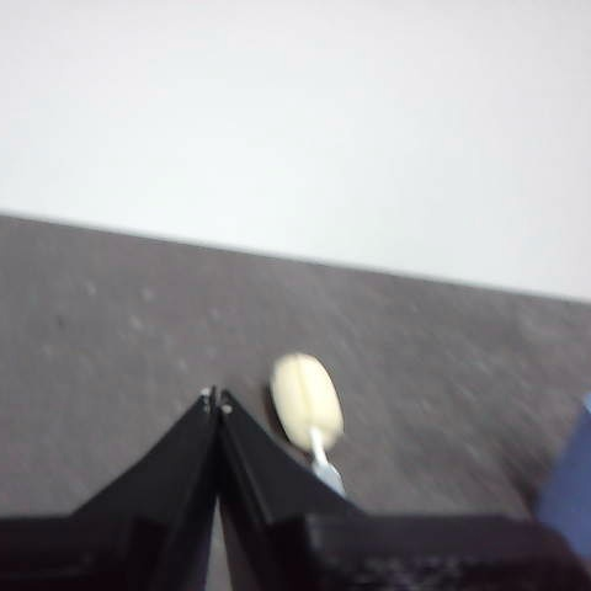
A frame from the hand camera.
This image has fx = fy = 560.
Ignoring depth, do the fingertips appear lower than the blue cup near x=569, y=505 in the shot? no
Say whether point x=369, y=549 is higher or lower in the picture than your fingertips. lower
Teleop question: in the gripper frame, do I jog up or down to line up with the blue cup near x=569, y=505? down
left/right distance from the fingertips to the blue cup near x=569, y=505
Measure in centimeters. 26.5 centimeters right
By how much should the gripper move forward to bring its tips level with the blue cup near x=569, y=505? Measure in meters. 0.224 meters
